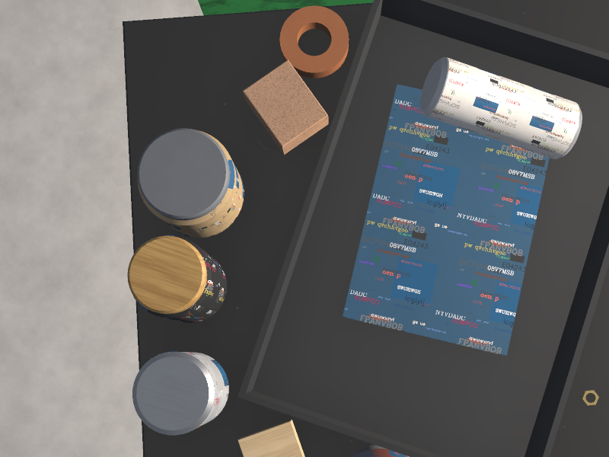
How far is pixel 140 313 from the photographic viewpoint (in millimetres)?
961

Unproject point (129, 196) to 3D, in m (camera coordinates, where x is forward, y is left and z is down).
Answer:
(1.893, 0.318, -0.059)

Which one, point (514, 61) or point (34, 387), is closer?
point (514, 61)

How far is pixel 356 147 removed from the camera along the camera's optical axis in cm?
97.1

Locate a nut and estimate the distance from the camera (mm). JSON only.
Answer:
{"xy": [593, 401], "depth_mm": 935}

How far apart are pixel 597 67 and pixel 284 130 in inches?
11.19

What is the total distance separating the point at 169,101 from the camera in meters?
0.984

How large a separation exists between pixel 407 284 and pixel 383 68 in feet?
0.673

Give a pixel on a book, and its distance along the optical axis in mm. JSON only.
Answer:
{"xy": [445, 231], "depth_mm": 945}

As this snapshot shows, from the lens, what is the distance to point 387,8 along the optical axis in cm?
96.1

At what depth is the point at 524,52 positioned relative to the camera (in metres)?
0.952

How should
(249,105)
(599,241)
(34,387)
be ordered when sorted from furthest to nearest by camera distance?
(34,387), (249,105), (599,241)

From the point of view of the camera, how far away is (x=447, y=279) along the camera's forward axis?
3.084 feet

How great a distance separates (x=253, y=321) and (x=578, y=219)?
31.2 centimetres

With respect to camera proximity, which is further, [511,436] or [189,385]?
[511,436]

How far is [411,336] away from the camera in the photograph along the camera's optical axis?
3.112 feet

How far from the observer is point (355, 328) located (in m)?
0.951

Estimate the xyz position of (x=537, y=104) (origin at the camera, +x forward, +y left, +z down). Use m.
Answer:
(0.895, -0.199, -0.106)

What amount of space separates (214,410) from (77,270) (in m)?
1.072
